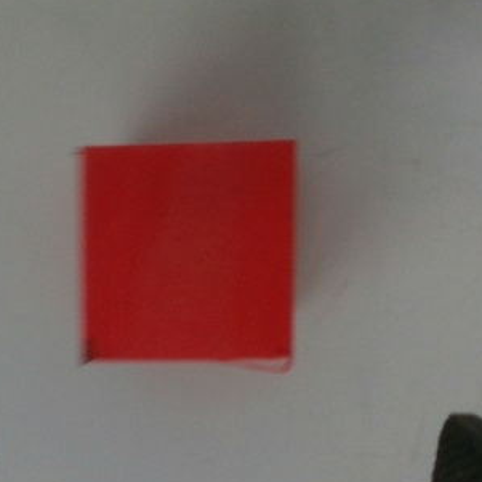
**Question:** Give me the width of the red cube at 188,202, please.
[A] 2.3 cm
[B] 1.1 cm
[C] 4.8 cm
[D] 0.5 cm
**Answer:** [C] 4.8 cm

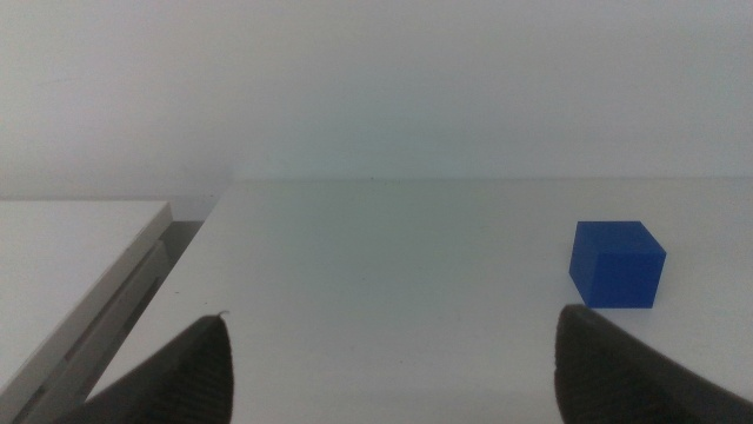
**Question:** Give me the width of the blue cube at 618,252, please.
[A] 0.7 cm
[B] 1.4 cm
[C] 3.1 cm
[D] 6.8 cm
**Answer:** [D] 6.8 cm

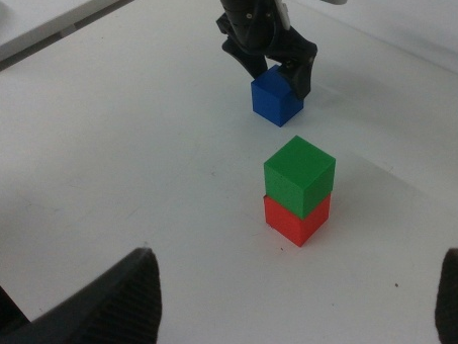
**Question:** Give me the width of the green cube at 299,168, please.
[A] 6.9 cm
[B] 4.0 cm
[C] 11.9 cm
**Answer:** [A] 6.9 cm

